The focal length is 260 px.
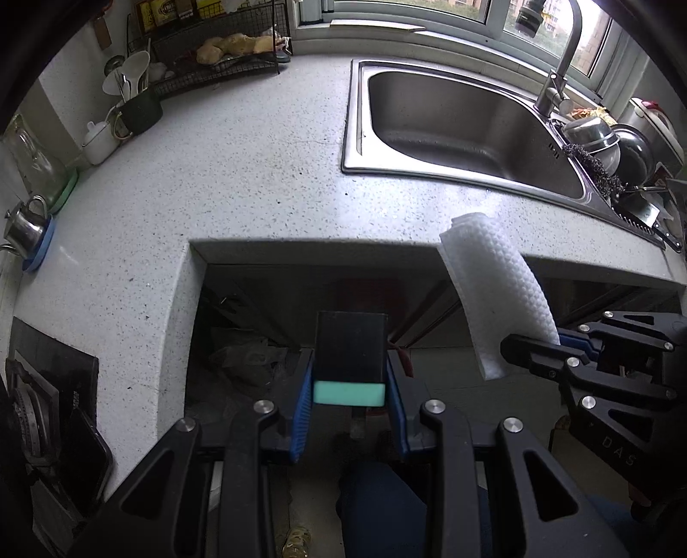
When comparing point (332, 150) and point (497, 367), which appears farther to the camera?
point (332, 150)

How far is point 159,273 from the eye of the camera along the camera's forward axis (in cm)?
21.6

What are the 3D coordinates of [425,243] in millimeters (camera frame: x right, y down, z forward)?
(71, -39, 229)

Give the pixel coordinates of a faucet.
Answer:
(558, 72)

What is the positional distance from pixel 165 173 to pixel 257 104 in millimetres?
183

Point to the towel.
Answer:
(493, 292)

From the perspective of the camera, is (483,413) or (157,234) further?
(483,413)

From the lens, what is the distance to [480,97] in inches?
17.08

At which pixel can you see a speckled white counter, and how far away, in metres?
(236, 171), 0.266 metres

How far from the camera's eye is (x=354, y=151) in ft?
0.885

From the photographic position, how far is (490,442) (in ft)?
0.203

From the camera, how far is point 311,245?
0.774 feet

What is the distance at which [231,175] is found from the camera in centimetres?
26.4

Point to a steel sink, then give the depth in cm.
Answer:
(464, 125), 51.2 cm

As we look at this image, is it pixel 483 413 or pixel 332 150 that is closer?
pixel 332 150

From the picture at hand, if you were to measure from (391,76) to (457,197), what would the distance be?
0.388m

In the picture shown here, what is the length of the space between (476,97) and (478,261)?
0.587 metres

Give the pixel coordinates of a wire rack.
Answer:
(223, 51)

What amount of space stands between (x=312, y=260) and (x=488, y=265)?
0.179m

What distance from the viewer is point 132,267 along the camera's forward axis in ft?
0.720

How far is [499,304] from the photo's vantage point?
0.357 feet

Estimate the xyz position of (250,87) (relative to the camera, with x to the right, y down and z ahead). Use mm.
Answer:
(-181, -374, 364)
